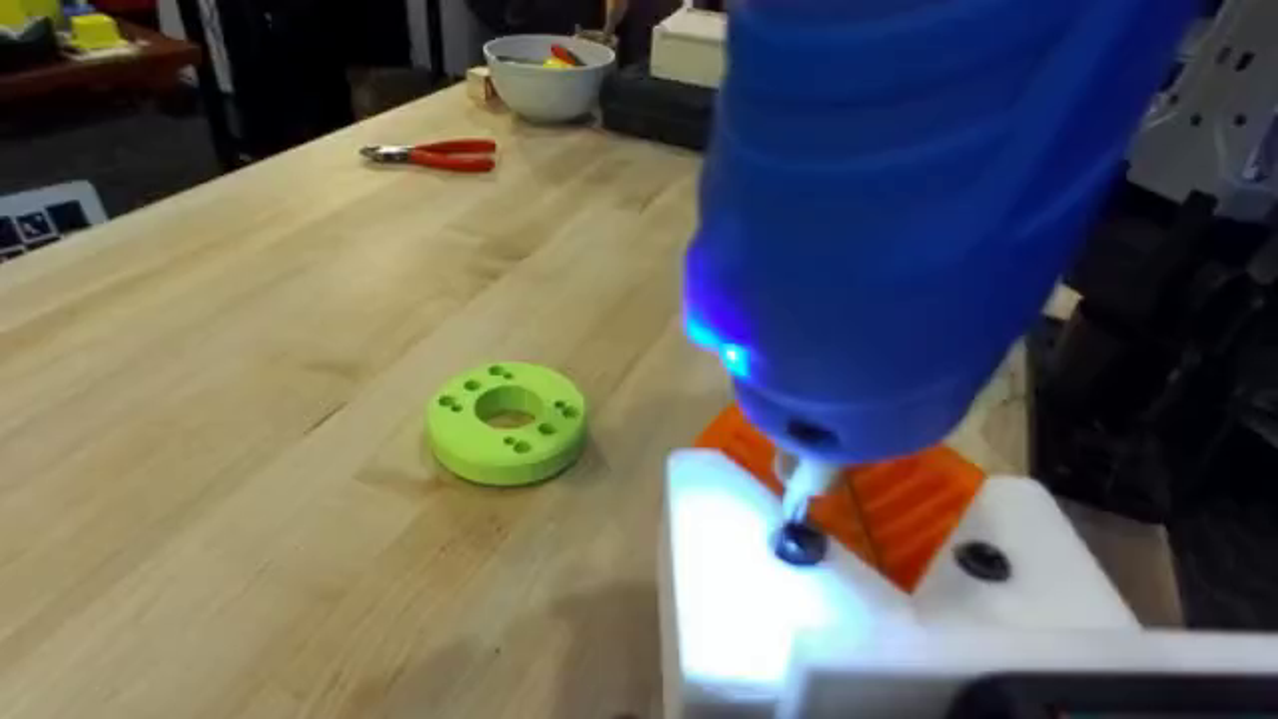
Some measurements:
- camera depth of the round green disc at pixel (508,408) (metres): 0.42
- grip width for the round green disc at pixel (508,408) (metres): 0.08
